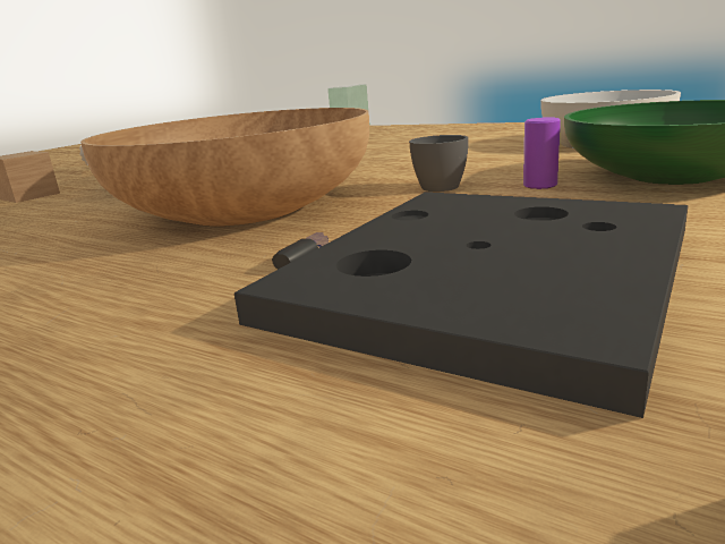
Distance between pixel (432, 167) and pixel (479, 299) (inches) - 10.6 inches
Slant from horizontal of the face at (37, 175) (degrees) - 90°
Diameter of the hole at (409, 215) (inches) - 1.0 inches
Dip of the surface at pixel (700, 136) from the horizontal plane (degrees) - 82°
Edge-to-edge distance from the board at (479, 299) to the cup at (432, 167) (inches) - 2.6 inches
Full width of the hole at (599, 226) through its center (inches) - 0.7 inches
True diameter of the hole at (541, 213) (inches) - 1.3 inches
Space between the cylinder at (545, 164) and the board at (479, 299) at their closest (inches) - 3.7 inches
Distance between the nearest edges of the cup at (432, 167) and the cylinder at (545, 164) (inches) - 1.9 inches
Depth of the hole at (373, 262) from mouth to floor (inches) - 0.5 inches
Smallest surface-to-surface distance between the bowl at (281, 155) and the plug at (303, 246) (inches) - 1.9 inches
